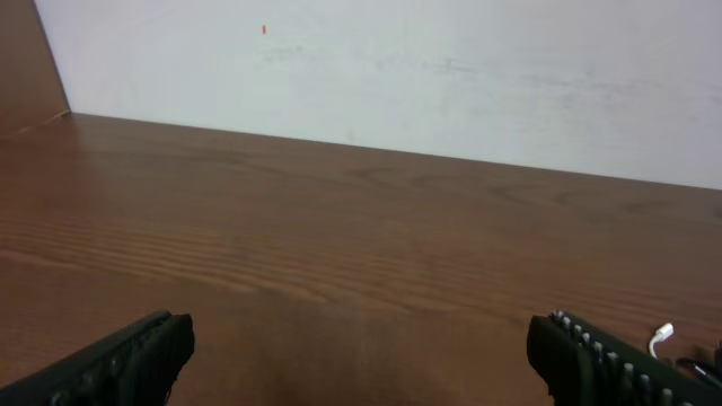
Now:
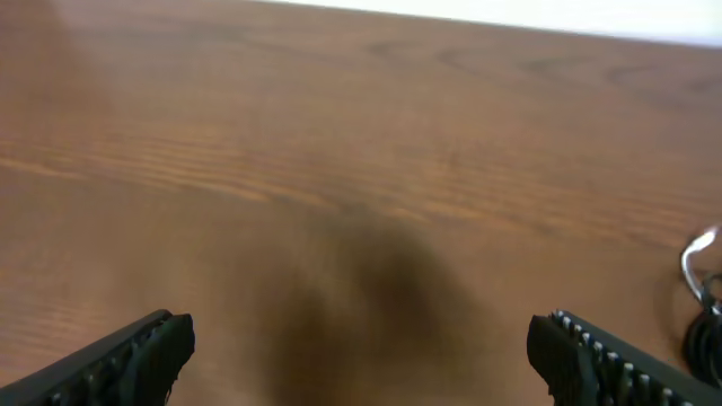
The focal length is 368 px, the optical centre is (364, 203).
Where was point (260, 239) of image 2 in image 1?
[247, 326]
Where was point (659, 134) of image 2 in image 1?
[607, 243]
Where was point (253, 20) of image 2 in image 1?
[254, 150]
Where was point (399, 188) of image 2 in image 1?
[382, 284]
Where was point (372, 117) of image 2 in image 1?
[356, 225]
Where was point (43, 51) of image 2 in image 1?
[66, 166]
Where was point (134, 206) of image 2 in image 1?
[126, 294]
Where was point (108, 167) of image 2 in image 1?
[107, 259]
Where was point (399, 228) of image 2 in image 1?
[382, 318]
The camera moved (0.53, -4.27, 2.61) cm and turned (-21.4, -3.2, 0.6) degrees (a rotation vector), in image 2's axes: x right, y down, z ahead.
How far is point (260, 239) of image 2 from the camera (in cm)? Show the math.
In image 1: (247, 326)
Lens distortion: small
With the camera's turn undone = (247, 326) rotated by (21.4, 3.2, -0.6) degrees = (275, 184)
Disparity in y = 184 - 239 = -55 px
Pixels from centre = 184 - 203 = -19 px
Depth = (focal length * move down - pixels from centre * move ahead) / disparity = (368 * (-4.27) - (-19) * 2.61) / (-55) = (-1571.36 - (-49.59)) / (-55) = -1521.77 / (-55) = 27.7 cm
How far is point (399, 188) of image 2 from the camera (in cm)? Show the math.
In image 1: (382, 284)
Lens distortion: small
With the camera's turn undone = (382, 284) rotated by (21.4, 3.2, -0.6) degrees = (403, 145)
Disparity in y = 145 - 188 = -43 px
Pixels from centre = 145 - 203 = -58 px
Depth = (focal length * move down - pixels from centre * move ahead) / disparity = (368 * (-4.27) - (-58) * 2.61) / (-43) = (-1571.36 - (-151.38)) / (-43) = -1419.98 / (-43) = 33.0 cm
